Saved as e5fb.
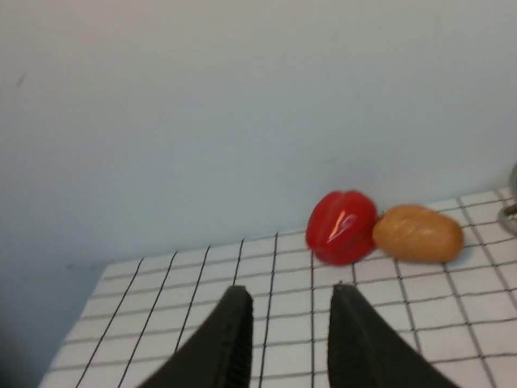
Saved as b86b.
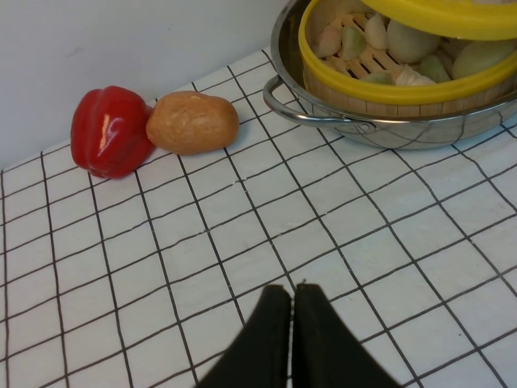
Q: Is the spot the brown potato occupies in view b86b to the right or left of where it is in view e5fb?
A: left
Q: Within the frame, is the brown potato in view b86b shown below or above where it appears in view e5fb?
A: above
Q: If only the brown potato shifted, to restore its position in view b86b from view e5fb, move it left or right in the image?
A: left
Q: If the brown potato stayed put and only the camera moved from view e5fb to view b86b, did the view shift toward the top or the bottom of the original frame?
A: the bottom
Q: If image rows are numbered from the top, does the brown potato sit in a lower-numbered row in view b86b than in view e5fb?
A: yes
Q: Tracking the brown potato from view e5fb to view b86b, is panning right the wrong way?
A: yes
